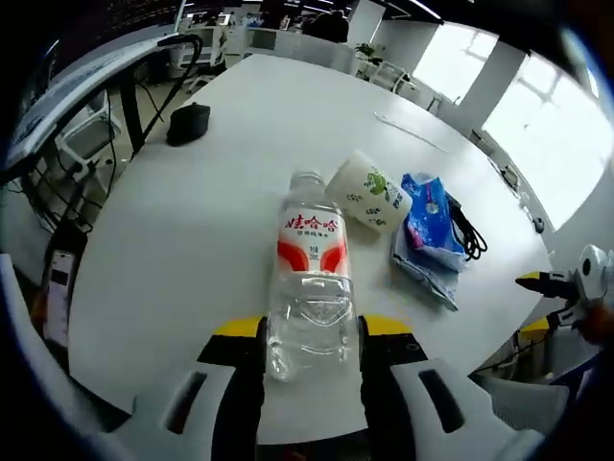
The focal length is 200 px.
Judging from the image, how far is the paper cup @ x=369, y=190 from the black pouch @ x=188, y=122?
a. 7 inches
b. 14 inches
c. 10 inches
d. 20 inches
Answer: c.
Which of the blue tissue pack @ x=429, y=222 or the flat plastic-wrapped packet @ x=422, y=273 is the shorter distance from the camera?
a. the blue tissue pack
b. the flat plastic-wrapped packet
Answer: b.
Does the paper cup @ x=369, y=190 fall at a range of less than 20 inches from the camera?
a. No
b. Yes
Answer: b.
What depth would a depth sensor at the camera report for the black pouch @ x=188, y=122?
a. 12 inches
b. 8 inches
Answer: b.
